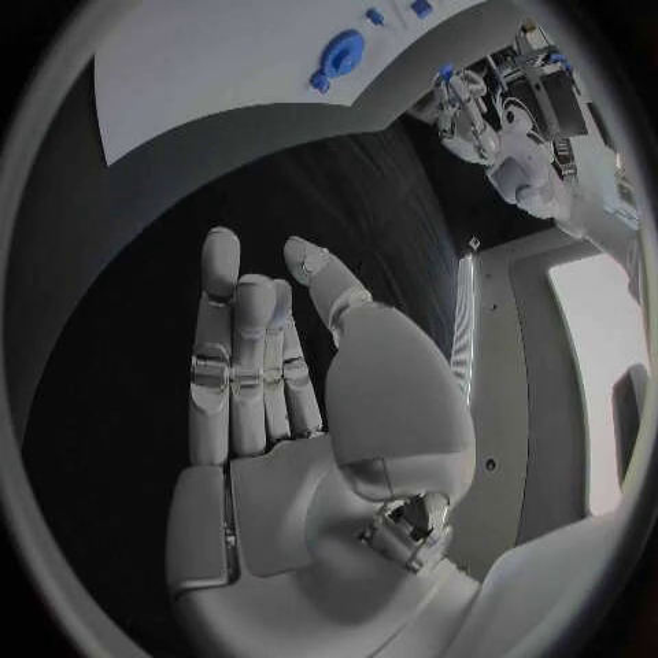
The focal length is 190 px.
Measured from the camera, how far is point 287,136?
9.57 inches

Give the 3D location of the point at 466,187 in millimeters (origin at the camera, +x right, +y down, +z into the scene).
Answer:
(1754, -1393, 1635)

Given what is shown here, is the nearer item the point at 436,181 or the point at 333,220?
the point at 333,220

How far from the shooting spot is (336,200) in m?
0.85

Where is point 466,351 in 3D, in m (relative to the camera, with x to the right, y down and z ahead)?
(1.369, 0.185, 1.474)

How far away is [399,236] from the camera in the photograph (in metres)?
1.17

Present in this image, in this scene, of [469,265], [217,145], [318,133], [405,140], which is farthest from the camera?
[469,265]

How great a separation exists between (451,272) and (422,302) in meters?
1.06

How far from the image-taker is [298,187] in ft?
2.39

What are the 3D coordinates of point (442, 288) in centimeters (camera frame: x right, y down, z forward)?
(114.4, -30.6, 158.1)

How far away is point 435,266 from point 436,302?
29.1 centimetres

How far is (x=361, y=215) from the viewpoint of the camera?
948 millimetres

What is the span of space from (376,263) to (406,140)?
5.450ft

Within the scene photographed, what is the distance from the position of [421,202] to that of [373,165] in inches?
29.40

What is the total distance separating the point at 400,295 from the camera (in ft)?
3.57

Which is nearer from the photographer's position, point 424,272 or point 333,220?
point 333,220

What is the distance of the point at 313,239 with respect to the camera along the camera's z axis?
0.74 m

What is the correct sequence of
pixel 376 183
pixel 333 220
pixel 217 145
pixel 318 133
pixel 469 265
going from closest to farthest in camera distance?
1. pixel 217 145
2. pixel 318 133
3. pixel 333 220
4. pixel 376 183
5. pixel 469 265

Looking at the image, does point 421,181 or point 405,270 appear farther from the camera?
point 421,181

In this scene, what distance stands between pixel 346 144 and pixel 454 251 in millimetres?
1995

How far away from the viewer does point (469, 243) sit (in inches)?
80.34

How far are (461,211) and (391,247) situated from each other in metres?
1.77

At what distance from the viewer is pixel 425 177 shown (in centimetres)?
173.4
